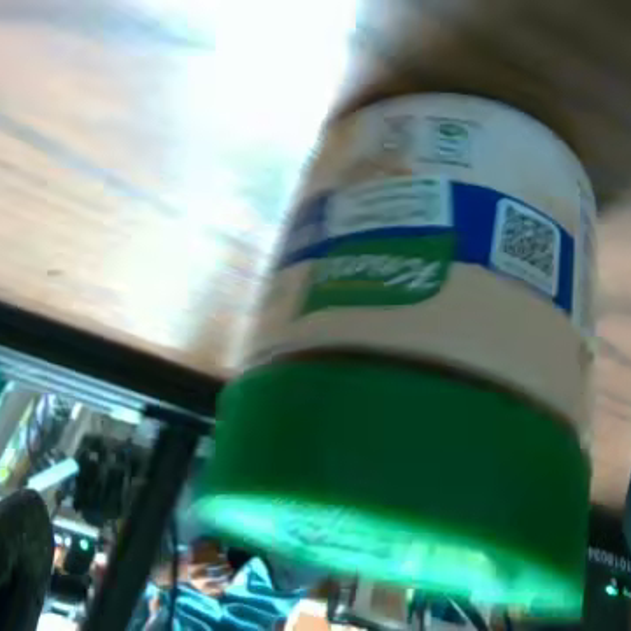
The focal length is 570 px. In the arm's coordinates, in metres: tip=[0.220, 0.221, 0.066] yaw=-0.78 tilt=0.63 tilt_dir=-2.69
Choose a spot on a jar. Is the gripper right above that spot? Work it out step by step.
Jar: pixel (425, 316)
Where the gripper would land: (321, 522)
Gap right in the picture ≈ 0.009 m
Gap up in the picture ≈ 0.024 m
Picture right, in the arm's axes = (cos(yaw), sin(yaw)) = (cos(-0.78), sin(-0.78)) = (0.711, -0.703)
Picture up, in the arm's axes = (-sin(yaw), cos(yaw)) = (0.703, 0.711)
Move = gap right · picture right + gap up · picture up = 0.009 · (0.711, -0.703) + 0.024 · (0.703, 0.711) = (0.023, 0.011) m
Goal = tip + move = (0.220, 0.221) + (0.023, 0.011) = (0.243, 0.232) m
Length of the move = √(0.023² + 0.011²) = 0.025 m
Lined up (within 0.02 m)? 0.025 ≥ 0.02, so no
